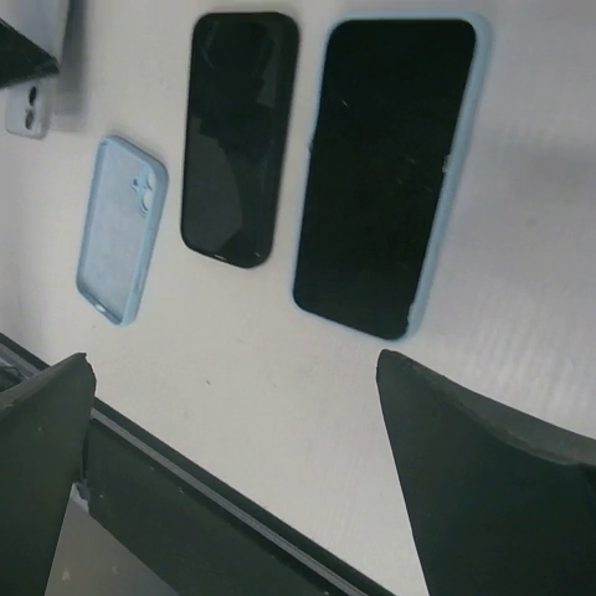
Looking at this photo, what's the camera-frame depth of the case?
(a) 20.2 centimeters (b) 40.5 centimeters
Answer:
(b) 40.5 centimeters
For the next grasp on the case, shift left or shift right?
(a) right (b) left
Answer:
(b) left
